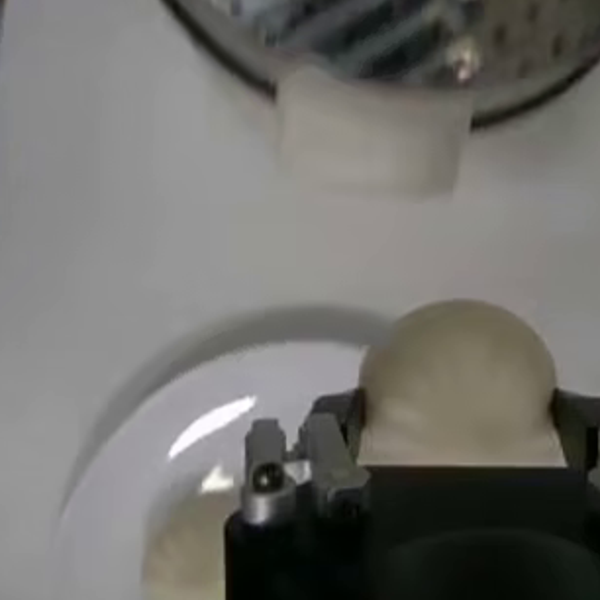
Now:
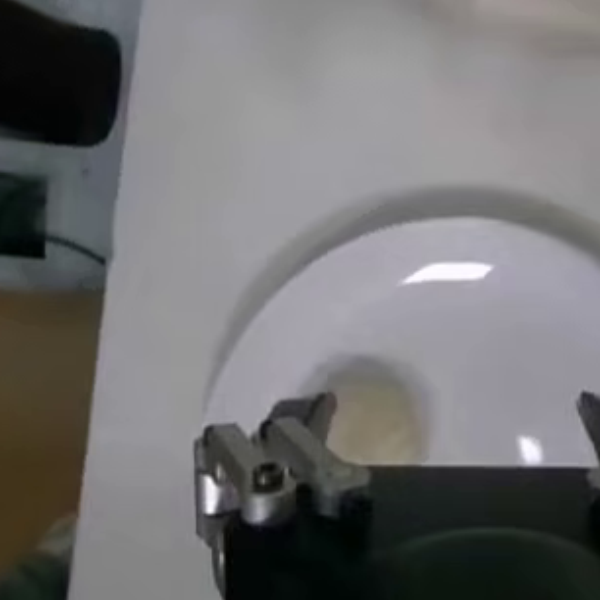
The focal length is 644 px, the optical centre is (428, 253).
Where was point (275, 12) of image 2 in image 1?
[126, 145]
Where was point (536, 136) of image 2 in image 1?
[375, 254]
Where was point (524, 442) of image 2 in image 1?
hidden
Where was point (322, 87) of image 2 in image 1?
[173, 215]
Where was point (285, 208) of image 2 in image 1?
[139, 332]
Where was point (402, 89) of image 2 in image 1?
[250, 215]
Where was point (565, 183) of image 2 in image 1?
[403, 296]
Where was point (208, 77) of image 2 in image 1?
[60, 208]
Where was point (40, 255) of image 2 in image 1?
out of view
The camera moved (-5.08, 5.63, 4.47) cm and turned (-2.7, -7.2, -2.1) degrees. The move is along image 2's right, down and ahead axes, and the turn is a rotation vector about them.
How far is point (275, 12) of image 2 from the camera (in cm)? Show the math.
Same point in image 1: (126, 145)
Lens distortion: small
With the camera's turn undone = (126, 145) rotated by (2.7, 7.2, 2.1) degrees = (222, 110)
Shift in y = 110 - 12 = 98 px
Pixels from centre = 110 - 253 = -143 px
Depth = (focal length * move down - pixels from centre * move ahead) / shift = (644 * 5.63 - (-143) * 4.47) / 98 = (3625.72 - (-639.21)) / 98 = 4264.93 / 98 = 43.5 cm
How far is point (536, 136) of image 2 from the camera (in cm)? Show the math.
Same point in image 1: (375, 254)
Lens distortion: small
With the camera's turn undone = (375, 254) rotated by (2.7, 7.2, 2.1) degrees = (457, 223)
Shift in y = 223 - 136 = 87 px
Pixels from centre = 223 - 253 = -30 px
Depth = (focal length * move down - pixels from centre * move ahead) / shift = (644 * 5.63 - (-30) * 4.47) / 87 = (3625.72 - (-134.1)) / 87 = 3759.82 / 87 = 43.2 cm
